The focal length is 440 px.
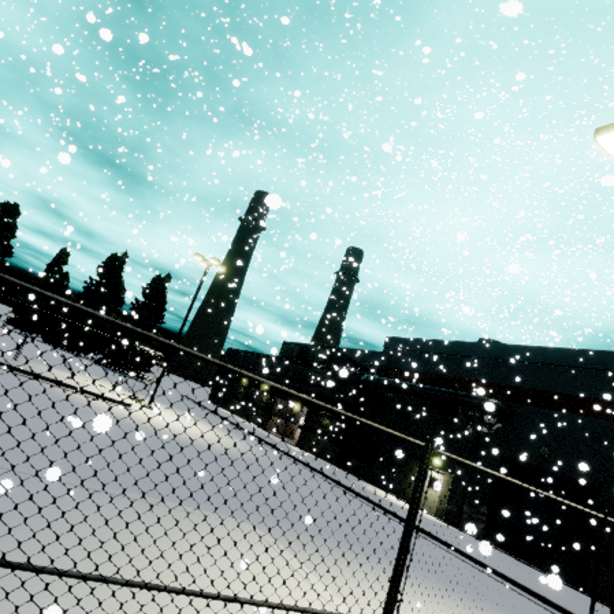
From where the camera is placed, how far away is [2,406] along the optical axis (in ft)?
43.4

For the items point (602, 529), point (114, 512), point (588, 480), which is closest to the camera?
point (602, 529)

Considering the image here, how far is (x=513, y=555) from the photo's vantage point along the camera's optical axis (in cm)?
2411

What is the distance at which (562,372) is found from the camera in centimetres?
2534

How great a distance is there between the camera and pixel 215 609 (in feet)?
20.0

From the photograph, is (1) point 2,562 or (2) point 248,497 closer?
(1) point 2,562

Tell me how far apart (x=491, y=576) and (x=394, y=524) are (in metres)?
4.33

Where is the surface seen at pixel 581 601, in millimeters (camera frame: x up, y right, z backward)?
(-10907, 10175, -18286)

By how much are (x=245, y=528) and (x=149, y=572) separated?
406 centimetres

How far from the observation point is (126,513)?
318 inches

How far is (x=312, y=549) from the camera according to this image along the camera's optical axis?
461 inches

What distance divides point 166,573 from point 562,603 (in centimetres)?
1555

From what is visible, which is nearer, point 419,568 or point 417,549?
point 419,568

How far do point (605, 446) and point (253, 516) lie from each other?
18.5 metres

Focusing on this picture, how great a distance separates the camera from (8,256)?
176 feet

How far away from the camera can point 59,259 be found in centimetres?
5092

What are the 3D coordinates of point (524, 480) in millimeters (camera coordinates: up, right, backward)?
(-9081, 11395, -25149)

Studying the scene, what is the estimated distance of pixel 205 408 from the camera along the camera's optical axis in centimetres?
4469

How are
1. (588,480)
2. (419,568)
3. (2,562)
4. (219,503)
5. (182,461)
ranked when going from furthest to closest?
(588,480)
(182,461)
(419,568)
(219,503)
(2,562)

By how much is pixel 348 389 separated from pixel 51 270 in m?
37.9

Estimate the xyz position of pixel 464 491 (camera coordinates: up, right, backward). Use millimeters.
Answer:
(-10476, 8876, -27018)

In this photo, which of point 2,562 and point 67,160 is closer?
point 2,562

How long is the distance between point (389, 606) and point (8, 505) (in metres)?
5.65
